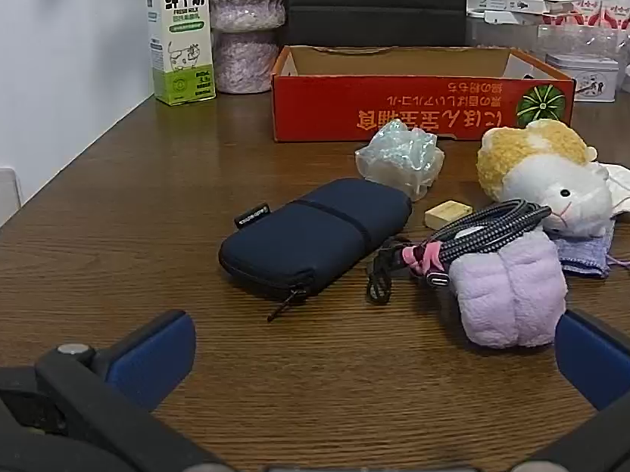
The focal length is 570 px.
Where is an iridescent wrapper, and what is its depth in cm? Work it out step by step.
Location: (400, 157)
Endpoints: (368, 142), (438, 174)
Size in the image = √((438 - 368)² + (174 - 142)²) = 77 px
Actual size ≈ 6.0 cm
Depth = focal length · actual size / size in the image = 570 · 6.0 / 77 = 44.4 cm
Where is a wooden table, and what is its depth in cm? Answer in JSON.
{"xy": [76, 216], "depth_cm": 40.8}
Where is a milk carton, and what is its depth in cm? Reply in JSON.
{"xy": [180, 23], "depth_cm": 71.2}
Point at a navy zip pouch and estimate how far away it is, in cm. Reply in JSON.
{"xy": [315, 235], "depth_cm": 33.6}
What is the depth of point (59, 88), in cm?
88.3
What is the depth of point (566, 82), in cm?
58.4
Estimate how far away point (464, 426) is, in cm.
22.5
